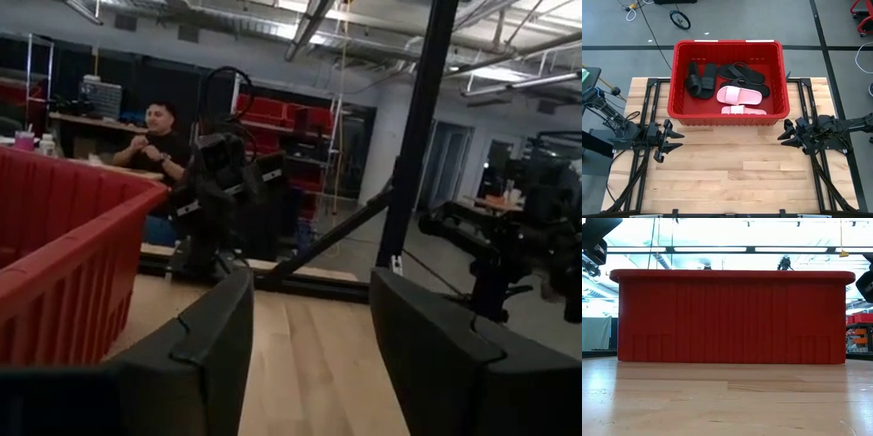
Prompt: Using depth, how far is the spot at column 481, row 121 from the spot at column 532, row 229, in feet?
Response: 17.6 ft.

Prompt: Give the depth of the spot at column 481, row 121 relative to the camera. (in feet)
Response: 17.9 ft.

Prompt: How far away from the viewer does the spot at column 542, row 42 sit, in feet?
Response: 14.4 ft.

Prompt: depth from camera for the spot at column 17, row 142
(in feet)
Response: 6.0 ft.

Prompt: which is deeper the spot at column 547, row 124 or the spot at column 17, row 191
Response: The spot at column 547, row 124.

